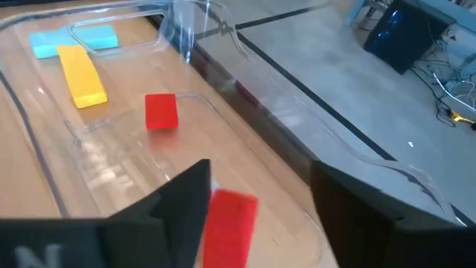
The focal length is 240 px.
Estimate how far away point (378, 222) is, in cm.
6.3
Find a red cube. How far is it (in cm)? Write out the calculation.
Position in the image: (161, 112)
Edge pixels: (145, 112), (177, 112)
Size in the image = 177 - 145 = 32 px
Real size ~ 3.1 cm
Distance from the camera = focal length * real size / size in the image = 240 * 3.1 / 32 = 23.2 cm
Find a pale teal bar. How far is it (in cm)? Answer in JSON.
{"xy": [74, 39], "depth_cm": 29.9}
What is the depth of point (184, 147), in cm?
24.0
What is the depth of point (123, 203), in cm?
19.5
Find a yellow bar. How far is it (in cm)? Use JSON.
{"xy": [82, 74], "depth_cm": 25.7}
